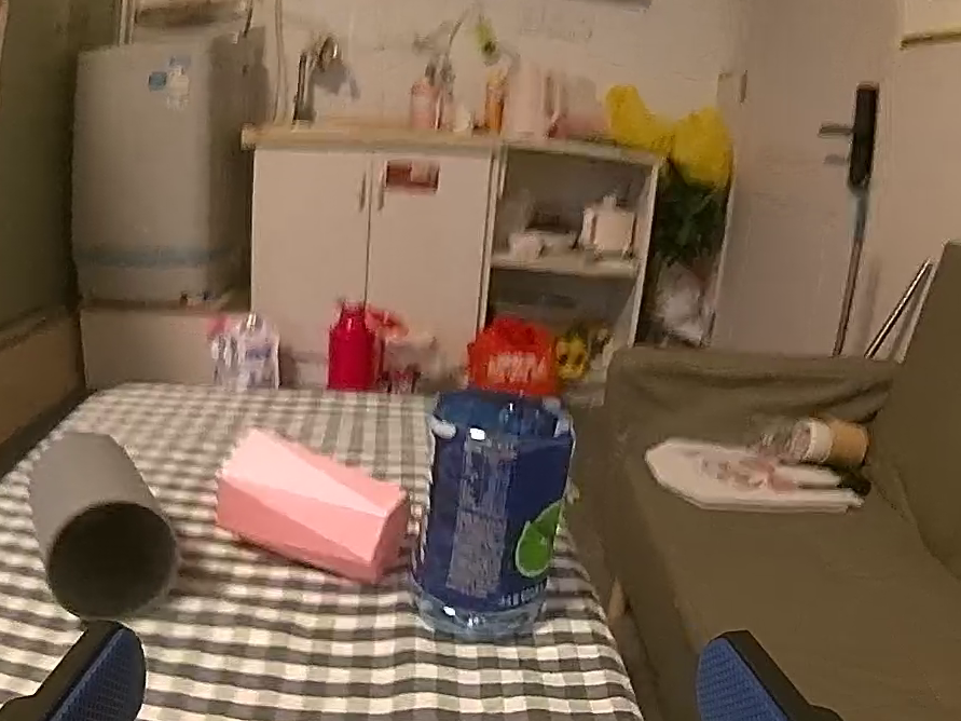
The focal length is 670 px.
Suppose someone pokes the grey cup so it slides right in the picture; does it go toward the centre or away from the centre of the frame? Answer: Toward the centre
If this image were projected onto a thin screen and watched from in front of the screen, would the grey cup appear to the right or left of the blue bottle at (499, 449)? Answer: Left
